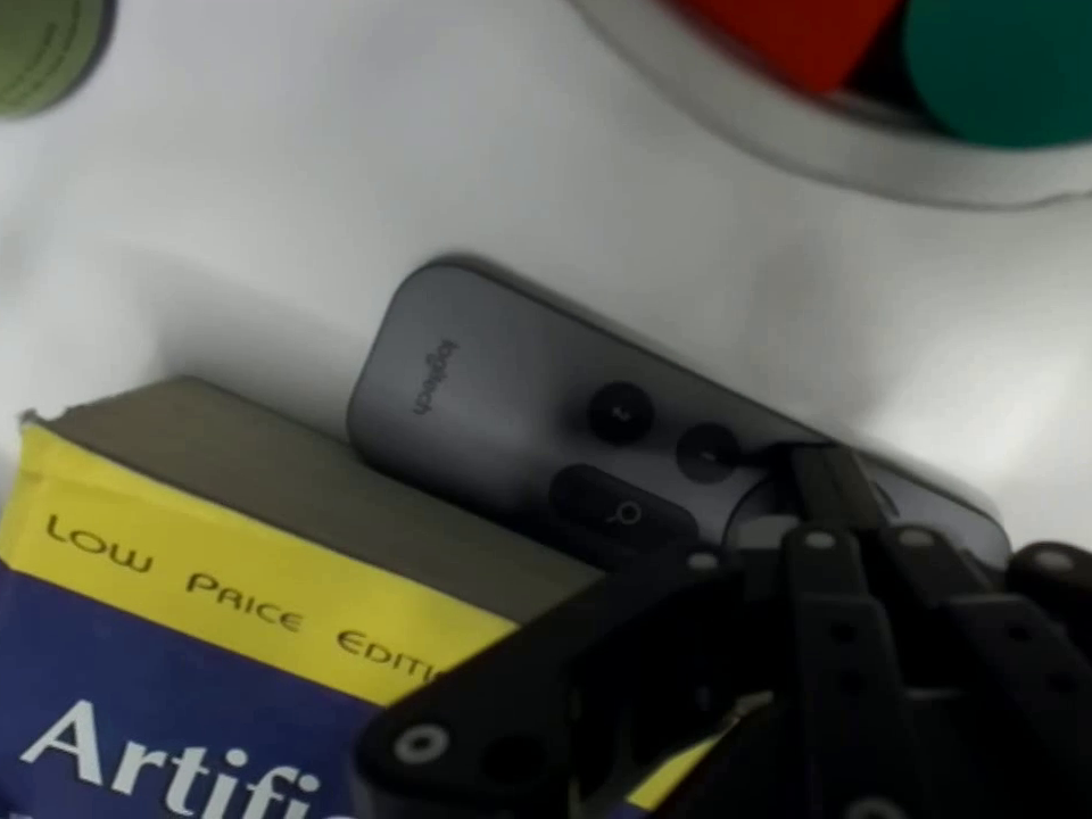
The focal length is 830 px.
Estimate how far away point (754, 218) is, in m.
0.17
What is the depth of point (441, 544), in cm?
15.3
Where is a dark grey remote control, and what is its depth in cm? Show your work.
Location: (519, 413)
Opposite edges: (529, 533), (623, 342)
Size in pixels = sqrt((623 - 529)**2 + (533 - 342)**2) = 213 px
True size ~ 4.5 cm
Depth = focal length * true size / size in pixels = 830 * 4.5 / 213 = 17.5 cm
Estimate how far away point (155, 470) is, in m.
0.13
